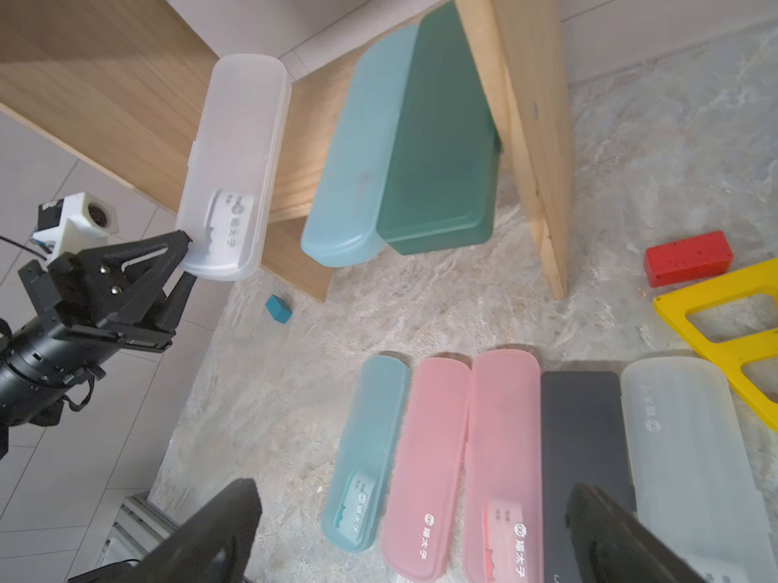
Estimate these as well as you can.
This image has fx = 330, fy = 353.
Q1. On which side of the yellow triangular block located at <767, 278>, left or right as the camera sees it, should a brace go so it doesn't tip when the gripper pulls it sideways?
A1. left

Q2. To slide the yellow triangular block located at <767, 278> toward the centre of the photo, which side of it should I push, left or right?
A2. right

